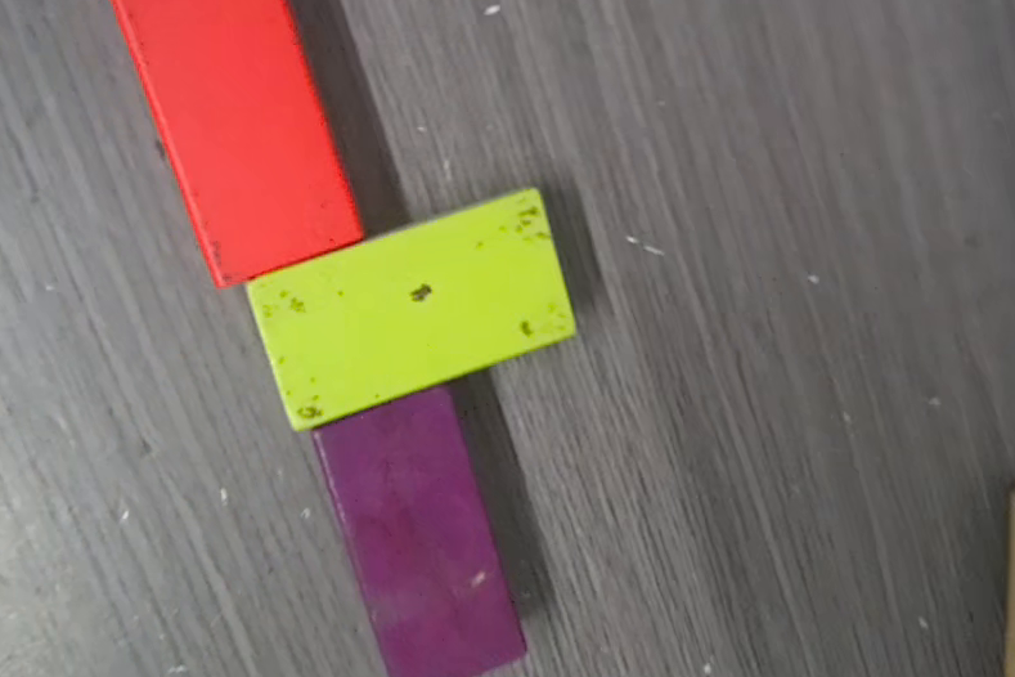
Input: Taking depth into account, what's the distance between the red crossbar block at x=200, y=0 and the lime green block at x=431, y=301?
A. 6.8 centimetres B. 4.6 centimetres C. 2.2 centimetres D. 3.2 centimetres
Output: A
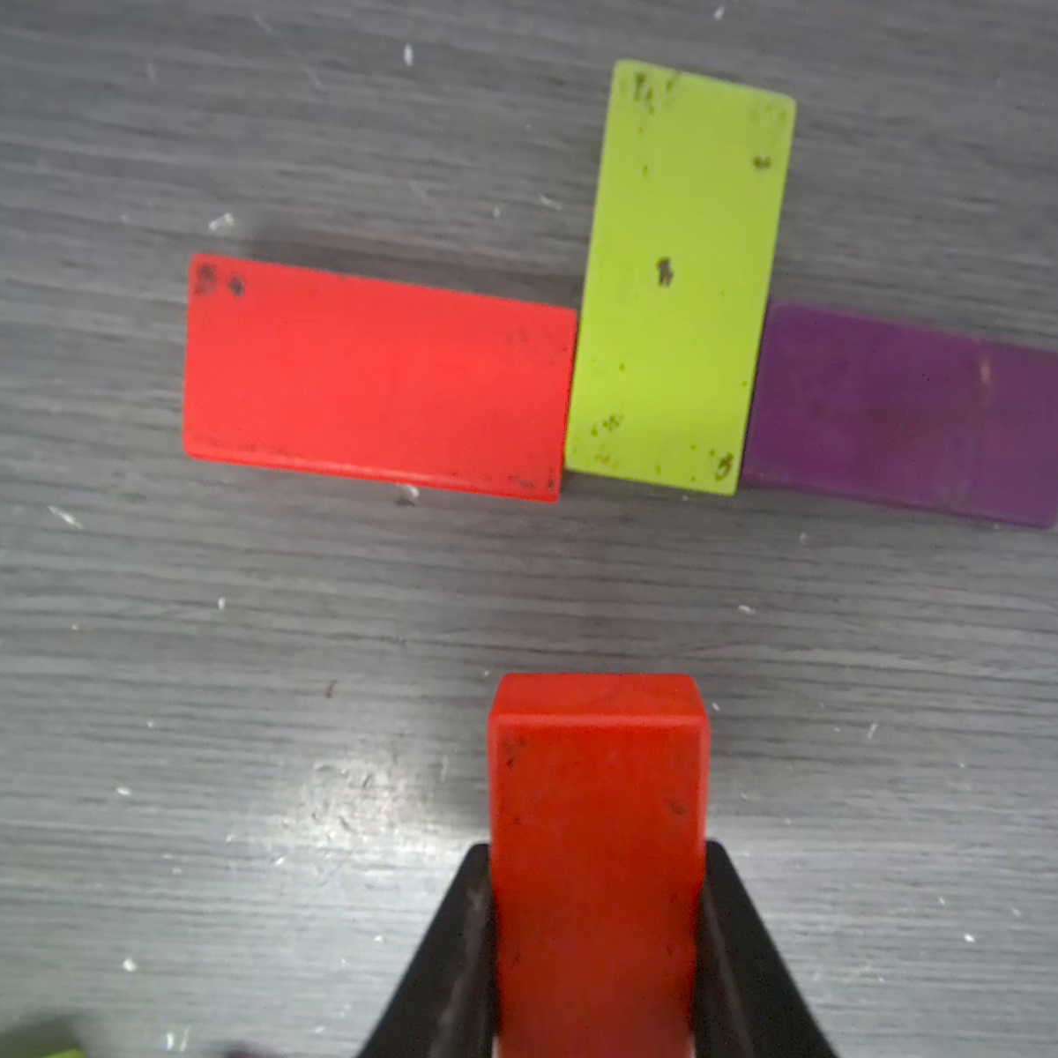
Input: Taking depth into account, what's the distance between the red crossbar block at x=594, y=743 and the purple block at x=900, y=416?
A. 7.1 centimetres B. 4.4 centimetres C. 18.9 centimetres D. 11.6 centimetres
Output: A
